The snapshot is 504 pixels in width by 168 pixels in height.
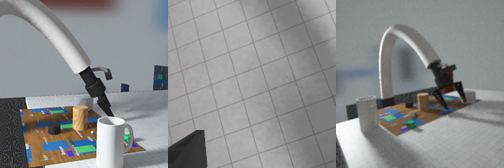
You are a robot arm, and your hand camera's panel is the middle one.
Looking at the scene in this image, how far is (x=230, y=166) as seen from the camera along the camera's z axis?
0.578ft

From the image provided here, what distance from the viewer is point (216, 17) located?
20.8 centimetres

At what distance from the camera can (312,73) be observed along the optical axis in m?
0.179

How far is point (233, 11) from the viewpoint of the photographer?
0.206 m

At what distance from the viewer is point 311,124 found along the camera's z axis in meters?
0.170
